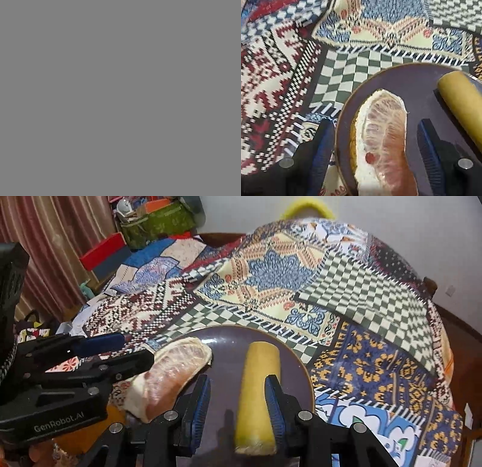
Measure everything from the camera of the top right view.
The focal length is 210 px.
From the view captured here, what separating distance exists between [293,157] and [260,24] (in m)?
0.323

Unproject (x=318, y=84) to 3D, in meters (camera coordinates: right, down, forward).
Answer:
(-0.050, -0.015, 0.233)

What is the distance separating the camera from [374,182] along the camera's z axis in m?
0.150

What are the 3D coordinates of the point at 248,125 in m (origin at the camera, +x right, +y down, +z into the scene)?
(-0.111, 0.029, 0.178)

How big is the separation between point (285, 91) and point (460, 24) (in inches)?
10.84

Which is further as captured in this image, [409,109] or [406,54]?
[406,54]

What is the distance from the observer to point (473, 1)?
1.144 ft

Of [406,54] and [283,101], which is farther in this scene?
[406,54]

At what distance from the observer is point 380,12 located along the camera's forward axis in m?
0.315

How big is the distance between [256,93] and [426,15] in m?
0.270

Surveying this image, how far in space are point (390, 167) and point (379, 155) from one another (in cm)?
1.4

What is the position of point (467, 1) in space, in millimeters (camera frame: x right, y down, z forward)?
(220, -196, 351)

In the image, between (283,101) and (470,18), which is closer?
(283,101)

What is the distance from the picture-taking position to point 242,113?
185 millimetres

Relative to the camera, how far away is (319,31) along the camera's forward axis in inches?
10.94

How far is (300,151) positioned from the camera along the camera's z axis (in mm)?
93

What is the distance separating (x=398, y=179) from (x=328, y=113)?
92 mm

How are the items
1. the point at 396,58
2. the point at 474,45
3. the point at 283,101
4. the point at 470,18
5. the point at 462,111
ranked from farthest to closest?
the point at 470,18 → the point at 474,45 → the point at 396,58 → the point at 283,101 → the point at 462,111

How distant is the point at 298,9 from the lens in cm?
33.1

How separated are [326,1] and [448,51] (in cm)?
20.0

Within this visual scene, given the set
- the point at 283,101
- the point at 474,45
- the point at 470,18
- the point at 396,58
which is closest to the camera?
the point at 283,101

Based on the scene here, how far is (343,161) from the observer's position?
0.552 feet

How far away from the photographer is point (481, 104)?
179 mm
